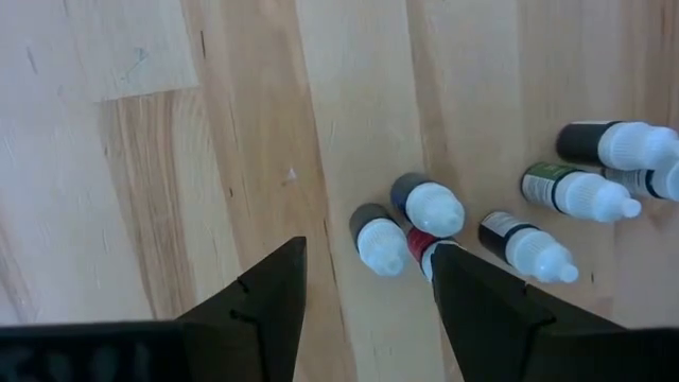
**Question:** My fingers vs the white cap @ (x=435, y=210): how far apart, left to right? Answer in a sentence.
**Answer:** Laterally, the white cap @ (x=435, y=210) lies away from the gripper tips by 2.0 cm to the right.

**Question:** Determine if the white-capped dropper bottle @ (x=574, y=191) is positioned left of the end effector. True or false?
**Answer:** False.

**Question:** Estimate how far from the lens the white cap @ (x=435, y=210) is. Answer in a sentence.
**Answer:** From where the picture was taken, the white cap @ (x=435, y=210) is about 11.3 cm away.

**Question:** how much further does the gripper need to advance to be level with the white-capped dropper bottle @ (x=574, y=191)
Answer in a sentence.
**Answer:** Ignoring sideways offset, the white-capped dropper bottle @ (x=574, y=191) is ahead of the fingertips along the approach axis by 2.1 cm.

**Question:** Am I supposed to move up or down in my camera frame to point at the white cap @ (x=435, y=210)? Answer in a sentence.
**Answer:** In the wrist camera frame, the gripper points at the white cap @ (x=435, y=210) by going up.

